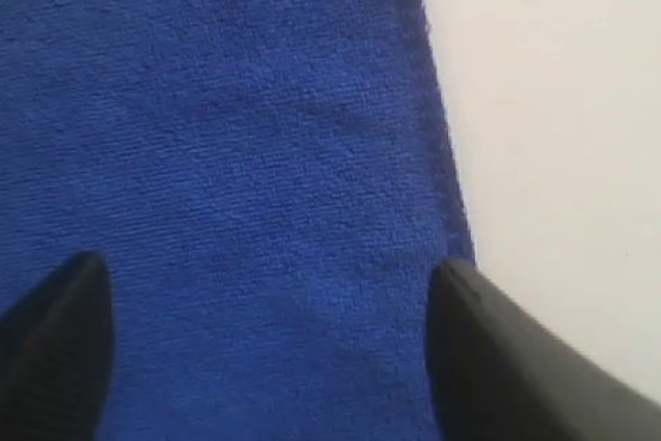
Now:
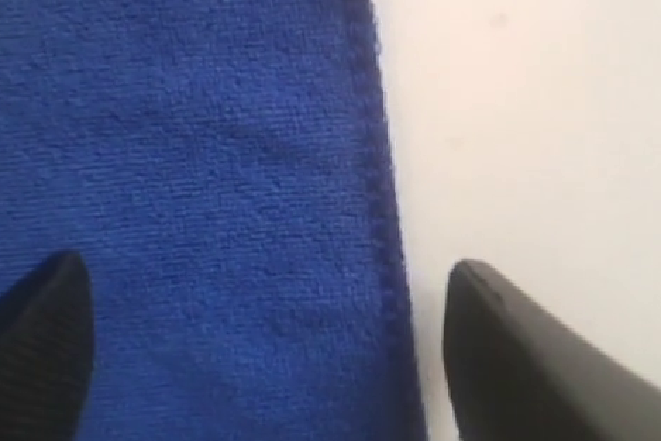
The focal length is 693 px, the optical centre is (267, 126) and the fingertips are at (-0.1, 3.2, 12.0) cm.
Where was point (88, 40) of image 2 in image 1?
[188, 42]
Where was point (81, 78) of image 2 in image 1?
[184, 74]
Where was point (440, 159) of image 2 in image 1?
[489, 120]
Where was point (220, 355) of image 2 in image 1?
[315, 296]
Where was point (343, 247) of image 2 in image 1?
[411, 200]
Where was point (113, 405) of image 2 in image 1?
[230, 342]
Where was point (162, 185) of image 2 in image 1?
[256, 157]
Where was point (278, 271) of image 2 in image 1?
[357, 223]
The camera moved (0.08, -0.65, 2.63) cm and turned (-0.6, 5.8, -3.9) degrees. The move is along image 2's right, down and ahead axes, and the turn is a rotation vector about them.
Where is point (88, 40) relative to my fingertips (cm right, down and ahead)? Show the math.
In image 1: (188, 42)
Lens distortion: small
With the camera's turn undone = (188, 42) rotated by (0.6, -5.8, 3.9) degrees = (122, 25)
Disparity in x = 122 - 88 = 34 px
Pixels from centre = 122 - 267 = -145 px
Depth = (focal length · move right - pixels from centre · move ahead) / disparity = (693 · 0.08 - (-145) · 2.63) / 34 = (55.44 - (-381.35)) / 34 = 436.79 / 34 = 12.8 cm
Right of the camera = (x - centre x) · depth / focal length = (88 - 267) · 12.8 / 693 = -3.3 cm
Down from the camera = (y - centre y) · depth / focal length = (40 - 126) · 12.8 / 693 = -1.6 cm
From the fingertips = (right, down, depth) - fingertips = (-3.3, -1.6, 12.8) - (-0.1, 3.2, 12.0) = (-3.2, -4.8, 0.8) cm
If I closed now, would that point be between the fingertips? no
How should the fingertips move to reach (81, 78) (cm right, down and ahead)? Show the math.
In image 1: (184, 74)
Lens distortion: small
With the camera's turn undone = (184, 74) rotated by (0.6, -5.8, 3.9) degrees = (116, 58)
Disparity in x = 116 - 81 = 35 px
Pixels from centre = 116 - 267 = -151 px
Depth = (focal length · move right - pixels from centre · move ahead) / disparity = (693 · 0.08 - (-151) · 2.63) / 35 = (55.44 - (-397.13)) / 35 = 452.57 / 35 = 12.9 cm
Right of the camera = (x - centre x) · depth / focal length = (81 - 267) · 12.9 / 693 = -3.5 cm
Down from the camera = (y - centre y) · depth / focal length = (78 - 126) · 12.9 / 693 = -0.9 cm
From the fingertips = (right, down, depth) - fingertips = (-3.5, -0.9, 12.9) - (-0.1, 3.2, 12.0) = (-3.4, -4.1, 0.9) cm
If I closed now, would that point be between the fingertips? no
